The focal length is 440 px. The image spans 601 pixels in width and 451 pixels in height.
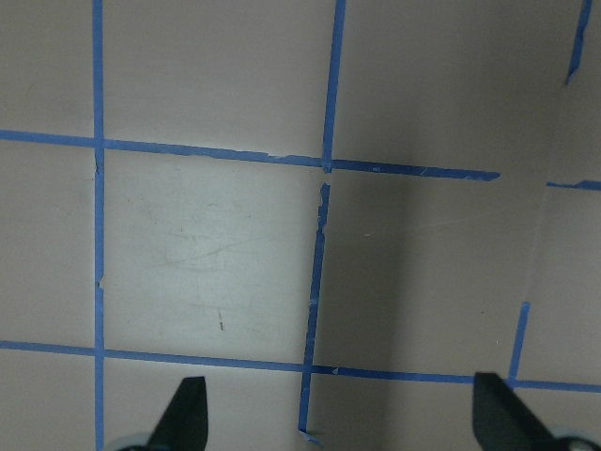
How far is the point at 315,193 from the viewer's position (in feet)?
1.529

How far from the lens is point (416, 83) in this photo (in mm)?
445

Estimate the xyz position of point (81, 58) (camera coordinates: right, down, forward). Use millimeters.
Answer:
(-223, -170, 438)

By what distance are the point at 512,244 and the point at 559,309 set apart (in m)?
0.098

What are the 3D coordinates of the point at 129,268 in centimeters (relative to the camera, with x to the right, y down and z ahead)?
(-19.2, 4.5, 48.1)

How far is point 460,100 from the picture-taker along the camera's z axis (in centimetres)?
44.8

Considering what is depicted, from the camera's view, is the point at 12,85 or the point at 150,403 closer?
the point at 12,85

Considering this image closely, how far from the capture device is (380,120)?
45.2 centimetres

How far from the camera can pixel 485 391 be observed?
13.4 cm

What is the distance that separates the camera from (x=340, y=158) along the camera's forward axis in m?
0.459

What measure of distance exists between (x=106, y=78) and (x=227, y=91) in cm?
12.3

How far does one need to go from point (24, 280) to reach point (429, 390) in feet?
1.567

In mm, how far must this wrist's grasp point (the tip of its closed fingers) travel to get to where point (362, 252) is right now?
325

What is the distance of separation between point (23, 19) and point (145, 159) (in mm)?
177

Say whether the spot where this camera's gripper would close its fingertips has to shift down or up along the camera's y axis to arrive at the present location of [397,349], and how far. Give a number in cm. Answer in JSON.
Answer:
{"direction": "down", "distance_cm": 8.3}

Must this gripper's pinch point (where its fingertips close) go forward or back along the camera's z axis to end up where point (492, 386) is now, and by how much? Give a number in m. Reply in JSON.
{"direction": "back", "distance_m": 0.028}

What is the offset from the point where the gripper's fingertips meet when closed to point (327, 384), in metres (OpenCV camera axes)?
(0.016, 0.127, 0.350)

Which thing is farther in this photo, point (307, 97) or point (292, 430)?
point (292, 430)

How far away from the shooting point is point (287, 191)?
465mm

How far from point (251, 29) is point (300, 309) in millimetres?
299

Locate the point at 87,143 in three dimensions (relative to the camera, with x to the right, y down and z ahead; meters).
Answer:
(-0.224, -0.088, 0.454)

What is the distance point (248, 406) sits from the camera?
1.689ft

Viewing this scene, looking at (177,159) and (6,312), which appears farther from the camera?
(6,312)

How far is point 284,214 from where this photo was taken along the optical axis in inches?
18.51

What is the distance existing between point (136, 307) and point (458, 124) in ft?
1.321
